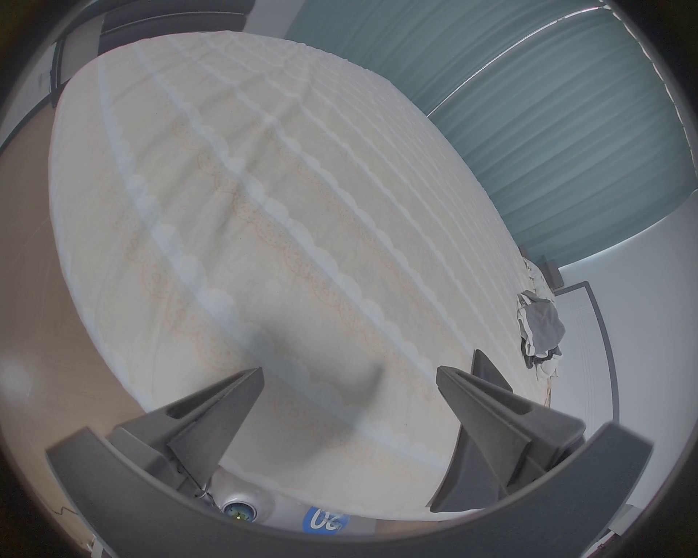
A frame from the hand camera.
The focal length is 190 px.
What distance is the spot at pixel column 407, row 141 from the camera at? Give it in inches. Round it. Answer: It's about 15 in away.
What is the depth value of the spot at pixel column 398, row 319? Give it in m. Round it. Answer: Close to 0.17 m.
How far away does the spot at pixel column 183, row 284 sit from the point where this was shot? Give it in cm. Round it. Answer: Approximately 9 cm.
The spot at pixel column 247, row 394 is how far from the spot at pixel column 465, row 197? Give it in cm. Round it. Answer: 67 cm or so.
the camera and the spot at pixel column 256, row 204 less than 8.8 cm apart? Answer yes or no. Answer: no
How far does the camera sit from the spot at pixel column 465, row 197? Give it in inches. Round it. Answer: Around 20 in.
